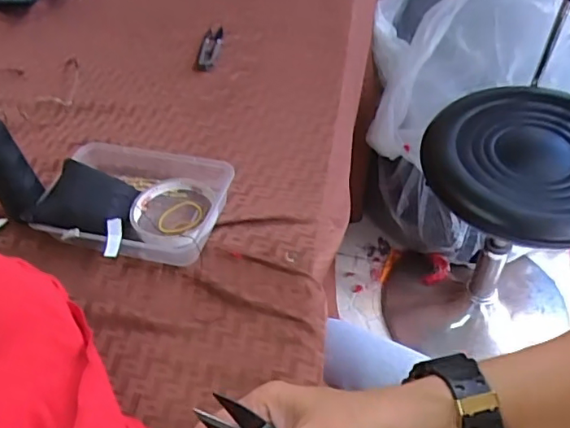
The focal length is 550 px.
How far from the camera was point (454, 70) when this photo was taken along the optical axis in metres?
1.025

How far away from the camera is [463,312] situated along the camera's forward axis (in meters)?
1.084

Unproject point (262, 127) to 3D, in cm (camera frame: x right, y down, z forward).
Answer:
(-2.7, -10.2, 64.1)

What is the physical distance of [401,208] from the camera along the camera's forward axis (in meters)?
1.169

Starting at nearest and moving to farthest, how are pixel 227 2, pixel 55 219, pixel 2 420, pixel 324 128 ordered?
1. pixel 2 420
2. pixel 55 219
3. pixel 324 128
4. pixel 227 2

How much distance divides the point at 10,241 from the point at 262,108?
31.4cm

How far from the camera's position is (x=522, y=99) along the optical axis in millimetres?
896

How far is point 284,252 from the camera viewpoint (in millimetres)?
510

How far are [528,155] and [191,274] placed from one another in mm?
590

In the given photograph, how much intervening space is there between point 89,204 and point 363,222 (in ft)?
2.889

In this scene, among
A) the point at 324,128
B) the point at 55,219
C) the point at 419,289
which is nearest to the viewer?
the point at 55,219

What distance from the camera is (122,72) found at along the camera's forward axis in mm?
722

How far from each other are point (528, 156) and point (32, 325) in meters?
0.733

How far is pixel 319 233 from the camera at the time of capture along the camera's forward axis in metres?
0.534

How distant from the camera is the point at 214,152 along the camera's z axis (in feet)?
2.021

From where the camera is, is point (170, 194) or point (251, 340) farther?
point (170, 194)

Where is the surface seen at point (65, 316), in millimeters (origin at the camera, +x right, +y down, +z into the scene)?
(-161, 76, 401)

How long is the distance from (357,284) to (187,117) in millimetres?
682

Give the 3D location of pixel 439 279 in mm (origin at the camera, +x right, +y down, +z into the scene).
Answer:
(329, 140, 1163)

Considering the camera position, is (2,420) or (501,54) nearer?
(2,420)

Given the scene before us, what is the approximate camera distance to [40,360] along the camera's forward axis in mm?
377

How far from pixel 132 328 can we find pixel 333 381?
0.225 m

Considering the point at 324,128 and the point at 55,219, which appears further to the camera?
the point at 324,128
